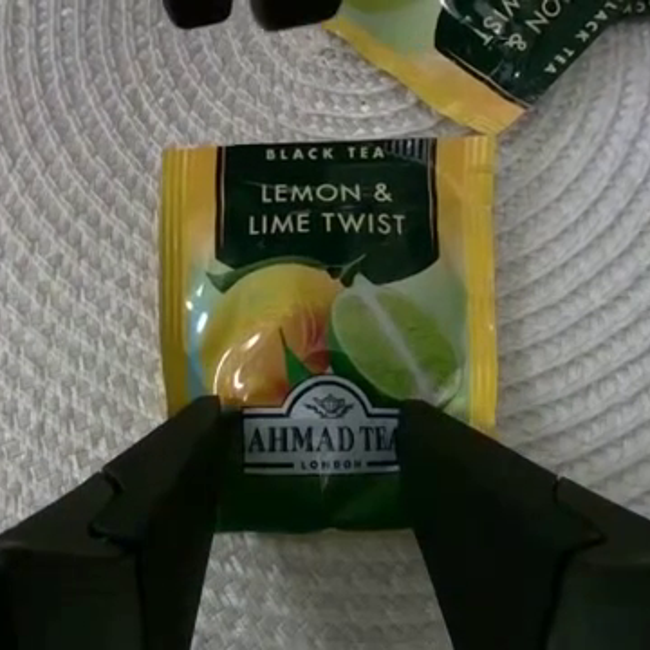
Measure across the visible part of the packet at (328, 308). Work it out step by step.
Actual span ≈ 7.0 cm
Edges: (326, 143), (332, 526)
Span in the image = √((332 - 326)² + (526 - 143)²) = 383 px
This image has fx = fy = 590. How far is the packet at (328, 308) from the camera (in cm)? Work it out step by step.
Distance from the camera = focal length · actual span / span in the image = 590 · 7.0 / 383 = 10.8 cm
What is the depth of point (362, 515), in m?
0.101
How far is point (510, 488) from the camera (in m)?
0.073
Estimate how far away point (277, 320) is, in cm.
10.7
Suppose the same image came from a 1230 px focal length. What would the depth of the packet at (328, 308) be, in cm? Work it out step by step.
Distance from the camera = focal length · actual span / span in the image = 1230 · 7.0 / 383 = 22.5 cm
